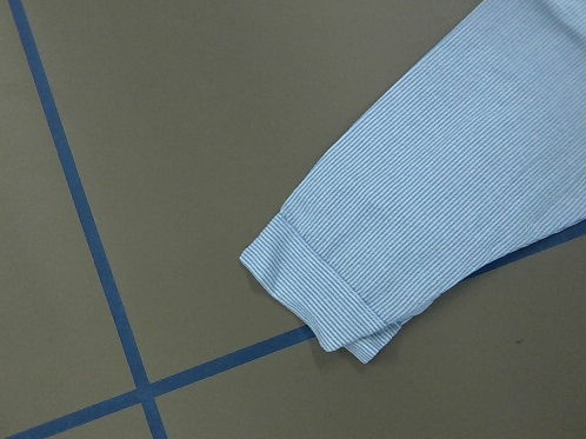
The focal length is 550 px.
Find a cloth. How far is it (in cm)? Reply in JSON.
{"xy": [505, 139], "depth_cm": 38.0}
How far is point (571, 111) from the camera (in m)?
0.38
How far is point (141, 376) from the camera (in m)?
0.39
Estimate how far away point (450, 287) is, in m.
0.37
